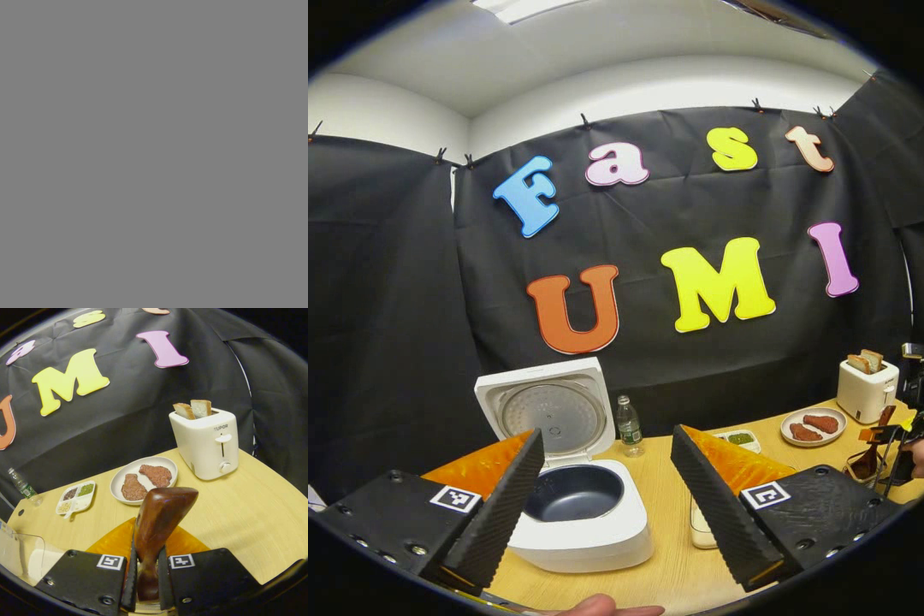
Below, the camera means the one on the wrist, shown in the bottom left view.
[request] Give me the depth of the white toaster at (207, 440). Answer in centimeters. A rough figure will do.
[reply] 25 cm
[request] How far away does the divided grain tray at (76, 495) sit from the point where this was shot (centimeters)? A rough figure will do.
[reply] 41 cm
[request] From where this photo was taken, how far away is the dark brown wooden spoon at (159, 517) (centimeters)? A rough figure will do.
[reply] 7 cm
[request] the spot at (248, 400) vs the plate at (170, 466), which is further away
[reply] The spot at (248, 400)
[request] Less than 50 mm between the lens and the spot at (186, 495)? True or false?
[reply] False
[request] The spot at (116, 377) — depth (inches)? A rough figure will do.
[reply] 18 in
